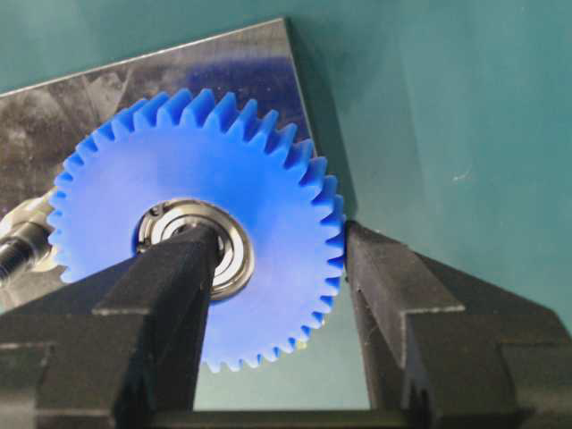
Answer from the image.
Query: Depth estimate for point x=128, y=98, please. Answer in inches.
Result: The depth is 8.6 in.
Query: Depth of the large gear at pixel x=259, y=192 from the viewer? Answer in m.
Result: That's 0.145 m.
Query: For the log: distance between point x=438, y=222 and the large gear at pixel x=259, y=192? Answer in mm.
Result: Approximately 129 mm.
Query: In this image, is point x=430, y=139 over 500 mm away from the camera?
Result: no
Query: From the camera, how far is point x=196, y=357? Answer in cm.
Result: 13.2 cm, roughly.
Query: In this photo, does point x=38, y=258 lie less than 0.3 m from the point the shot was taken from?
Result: yes
